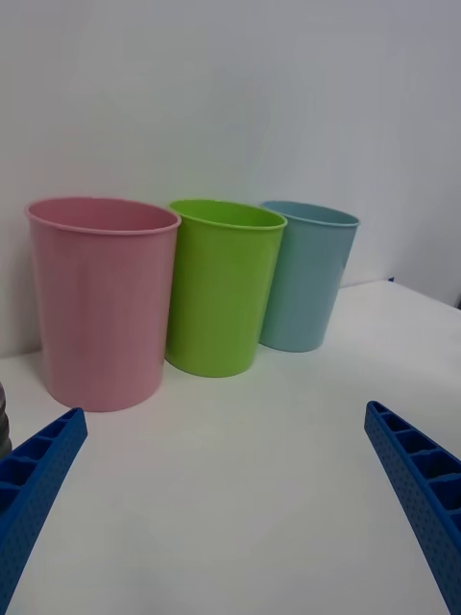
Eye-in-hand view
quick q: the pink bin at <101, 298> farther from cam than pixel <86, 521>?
Yes
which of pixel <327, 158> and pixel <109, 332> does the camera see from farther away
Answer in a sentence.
In terms of distance to the camera, between pixel <327, 158> and pixel <109, 332> the larger belongs to pixel <327, 158>.
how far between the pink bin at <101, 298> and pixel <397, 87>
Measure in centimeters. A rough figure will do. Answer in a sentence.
The pink bin at <101, 298> and pixel <397, 87> are 71cm apart.
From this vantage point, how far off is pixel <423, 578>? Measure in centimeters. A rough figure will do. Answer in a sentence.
From where the picture was taken, pixel <423, 578> is about 30cm away.
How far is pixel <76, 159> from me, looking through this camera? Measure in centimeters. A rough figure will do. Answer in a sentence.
The camera sees pixel <76, 159> at a depth of 47cm.
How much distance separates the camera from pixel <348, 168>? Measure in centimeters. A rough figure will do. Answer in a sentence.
The distance between the camera and pixel <348, 168> comes out to 75cm.
